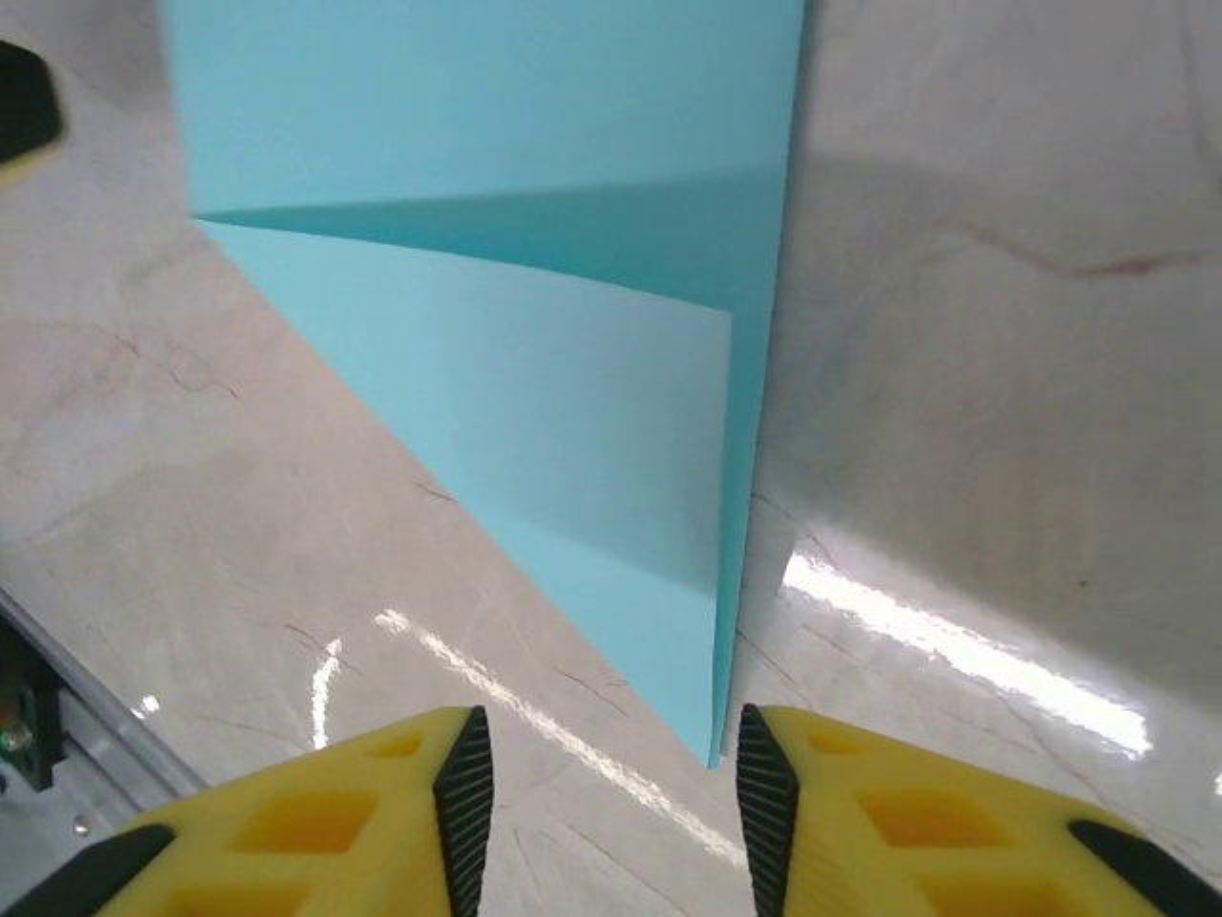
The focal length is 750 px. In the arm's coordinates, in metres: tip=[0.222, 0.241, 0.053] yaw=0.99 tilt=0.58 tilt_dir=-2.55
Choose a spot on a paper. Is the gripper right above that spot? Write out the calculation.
Paper: at (506, 209)
Going straight down, the gripper lands at: (752, 604)
Offset right in the picture ≈ -0.049 m
Offset up in the picture ≈ 0.069 m
Picture right, in the arm's axes = (cos(yaw), sin(yaw)) = (cos(0.99), sin(0.99)) = (0.549, 0.836)
Picture up, in the arm's axes = (-sin(yaw), cos(yaw)) = (-0.836, 0.549)
Move = offset right × picture right + offset up × picture up = -0.049 × (0.549, 0.836) + 0.069 × (-0.836, 0.549) = (-0.085, -0.003) m
Target = tip + move = (0.222, 0.241) + (-0.085, -0.003) = (0.137, 0.238) m
Distance to move = √((-0.085)² + (-0.003)²) = 0.085 m
Lined up (within 0.02 m)? 0.085 ≥ 0.02, so no
